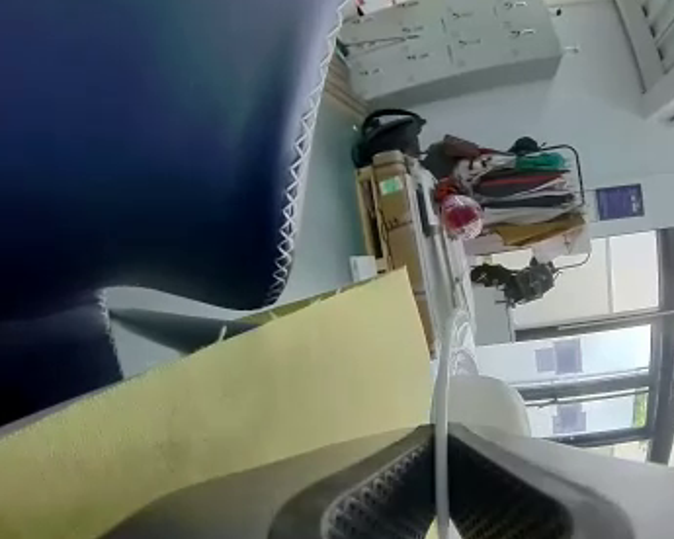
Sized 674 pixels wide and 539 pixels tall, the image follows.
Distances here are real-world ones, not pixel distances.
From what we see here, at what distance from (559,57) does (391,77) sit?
54.20 inches

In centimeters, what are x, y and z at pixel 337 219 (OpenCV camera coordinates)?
(-0.4, -25.3, 153.6)

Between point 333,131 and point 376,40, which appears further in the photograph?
point 376,40

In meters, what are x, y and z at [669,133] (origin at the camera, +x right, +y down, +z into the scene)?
(2.733, -1.293, 1.395)

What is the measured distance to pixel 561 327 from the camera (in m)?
2.368

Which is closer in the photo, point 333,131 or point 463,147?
point 333,131

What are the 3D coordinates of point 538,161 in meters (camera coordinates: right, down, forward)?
(1.444, -0.853, 1.801)

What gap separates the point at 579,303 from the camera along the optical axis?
2.290 metres

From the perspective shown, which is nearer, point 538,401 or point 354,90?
point 354,90

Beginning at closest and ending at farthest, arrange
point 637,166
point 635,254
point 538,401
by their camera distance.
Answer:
point 637,166, point 635,254, point 538,401

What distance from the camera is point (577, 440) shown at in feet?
7.715

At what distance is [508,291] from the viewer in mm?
2117

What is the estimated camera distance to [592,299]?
87.02 inches

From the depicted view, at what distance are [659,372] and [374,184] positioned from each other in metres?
3.487

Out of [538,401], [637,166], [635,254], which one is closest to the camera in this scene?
[637,166]

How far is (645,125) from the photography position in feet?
4.959

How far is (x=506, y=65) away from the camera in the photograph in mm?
1798

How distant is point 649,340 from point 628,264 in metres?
0.913

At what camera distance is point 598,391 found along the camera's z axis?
220.9cm

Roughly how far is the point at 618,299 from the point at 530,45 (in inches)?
100.24

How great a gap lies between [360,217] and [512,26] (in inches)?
78.86

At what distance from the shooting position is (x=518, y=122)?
2.129 metres

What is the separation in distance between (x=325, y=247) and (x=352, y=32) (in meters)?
2.230
